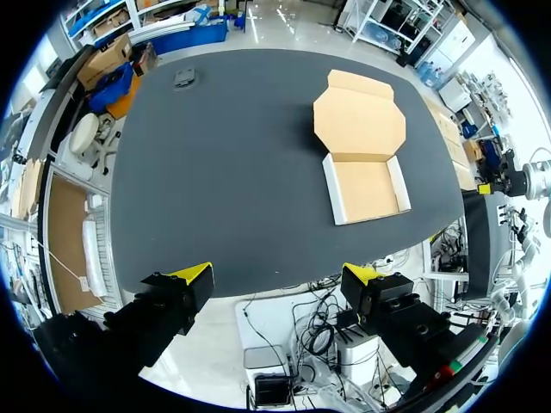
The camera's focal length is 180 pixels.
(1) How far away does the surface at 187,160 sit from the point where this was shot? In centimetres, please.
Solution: Depth: 34.1 centimetres.
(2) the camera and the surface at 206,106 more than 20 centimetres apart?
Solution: Yes.
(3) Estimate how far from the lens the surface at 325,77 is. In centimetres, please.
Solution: Close to 45.6 centimetres.
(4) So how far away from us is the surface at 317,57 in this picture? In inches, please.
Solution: Its depth is about 19.0 inches.
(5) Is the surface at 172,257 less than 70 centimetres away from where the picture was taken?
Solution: Yes.
